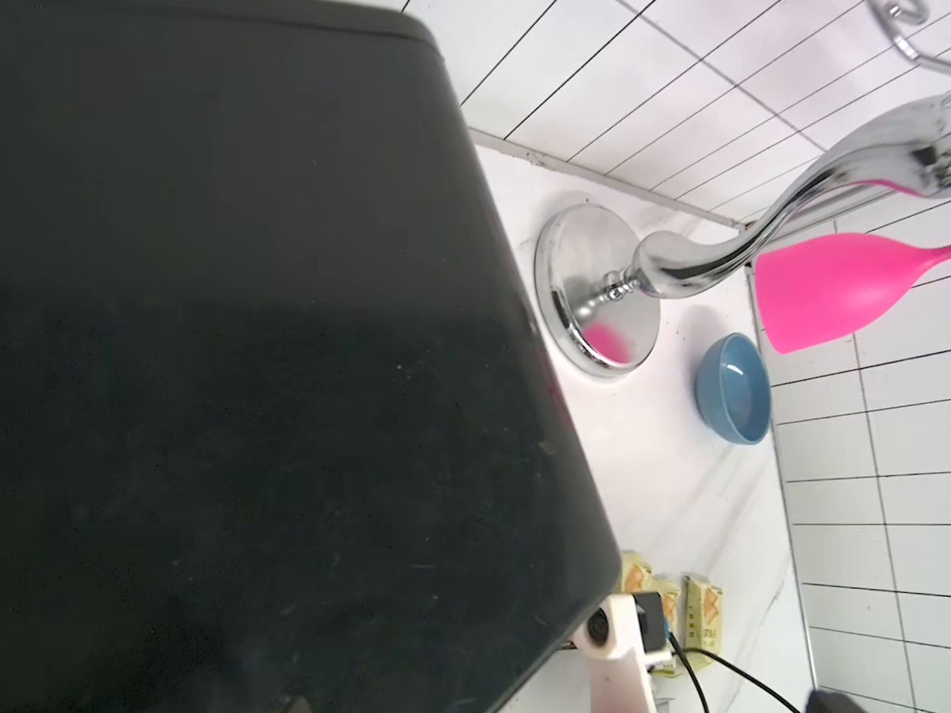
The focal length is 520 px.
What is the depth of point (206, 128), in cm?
12.8
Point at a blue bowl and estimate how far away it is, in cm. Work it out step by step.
Pixel: (732, 390)
Endpoints: (732, 334), (732, 442)
Size in the image = 442 - 334 = 108 px
Real size ≈ 11.7 cm
Distance from the camera = focal length * real size / size in the image = 520 * 11.7 / 108 = 56.3 cm
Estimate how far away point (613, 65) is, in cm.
40.3
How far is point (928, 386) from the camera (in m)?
0.649
